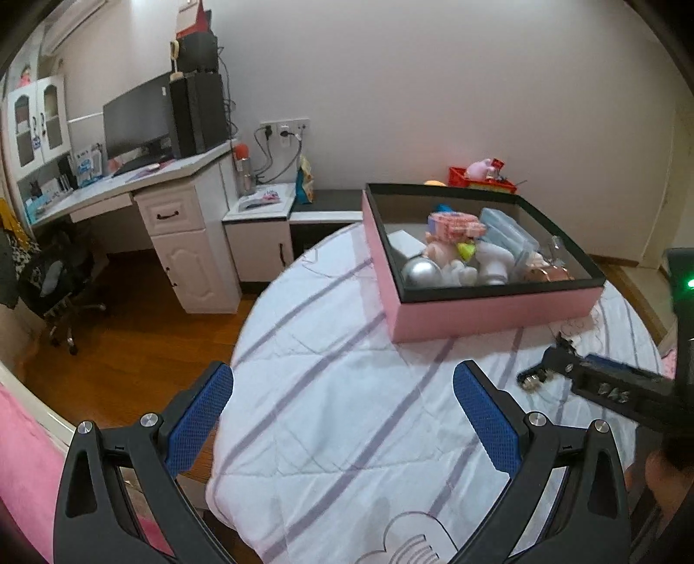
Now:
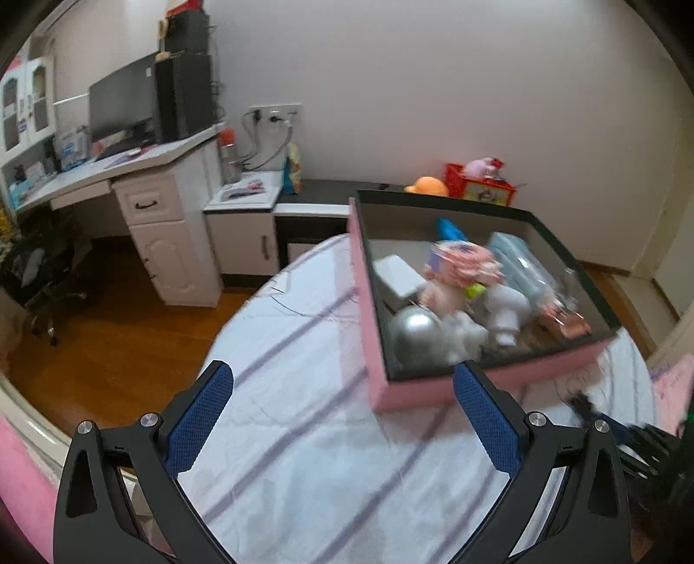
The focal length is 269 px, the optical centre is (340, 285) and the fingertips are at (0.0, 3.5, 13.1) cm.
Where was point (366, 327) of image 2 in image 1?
[382, 281]
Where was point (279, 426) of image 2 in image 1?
[315, 354]
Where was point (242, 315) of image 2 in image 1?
[278, 281]
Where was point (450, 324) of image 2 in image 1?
[448, 271]
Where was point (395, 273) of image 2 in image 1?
[403, 243]
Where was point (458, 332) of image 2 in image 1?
[454, 272]
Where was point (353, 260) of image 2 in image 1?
[368, 238]
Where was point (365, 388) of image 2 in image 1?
[384, 325]
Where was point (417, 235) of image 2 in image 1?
[422, 220]
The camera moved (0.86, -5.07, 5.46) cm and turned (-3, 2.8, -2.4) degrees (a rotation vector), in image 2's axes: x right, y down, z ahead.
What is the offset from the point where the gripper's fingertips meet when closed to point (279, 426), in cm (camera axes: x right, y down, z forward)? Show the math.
In image 1: (315, 354)
Lens distortion: too large to triangulate
Depth by eye ~ 15.7 cm
Right of the camera ~ -4.0 cm
Down from the camera ~ 9.3 cm
From the fingertips = (right, down, depth) - fingertips = (-4.0, 9.3, 15.7) - (0.0, 3.5, 13.1) = (-4.0, 5.8, 2.6) cm
Between the fingers? no
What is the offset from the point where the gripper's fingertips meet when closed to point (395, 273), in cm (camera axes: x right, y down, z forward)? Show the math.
In image 1: (403, 243)
Lens distortion: small
Corrected for the turn = (403, 243) rotated by (3, -2.8, 2.4) degrees = (392, 231)
Shift in y = 231 - 273 = -42 px
Pixels from centre = 231 - 285 = -54 px
Depth = (focal length * move down - pixels from centre * move ahead) / shift = (269 * (-5.07) - (-54) * 5.46) / (-42) = (-1363.83 - (-294.84)) / (-42) = -1068.99 / (-42) = 25.5 cm
Right of the camera ~ 5.4 cm
Down from the camera ~ -1.1 cm
From the fingertips = (right, down, depth) - fingertips = (5.4, -1.1, 25.5) - (0.0, 3.5, 13.1) = (5.4, -4.6, 12.4) cm
Between the fingers? no
